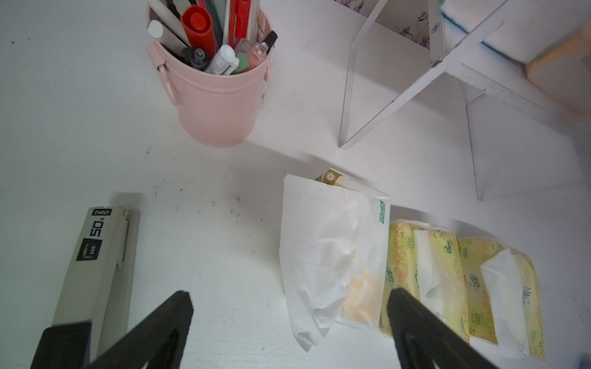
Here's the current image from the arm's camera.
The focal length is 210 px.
How far laterally do the gripper fingers have to travel to be aligned with the pale yellow tissue pack at pixel (479, 249)?
[A] 266 mm to the left
[B] 266 mm to the right
[B] 266 mm to the right
Which direction and how far sideways to align the fingertips with the pen cup at pixel (214, 100)?
[A] 65 mm to the left
[B] 65 mm to the right
[A] 65 mm to the left
how far ahead along the gripper direction is the pale yellow tissue pack at pixel (479, 249)
[A] 159 mm
[B] 321 mm
[C] 79 mm
[D] 647 mm
[A] 159 mm
Estimate how much forward motion is left before the fingertips come level with the pen cup at pixel (214, 100).
[A] 204 mm
[B] 344 mm
[C] 121 mm
[C] 121 mm
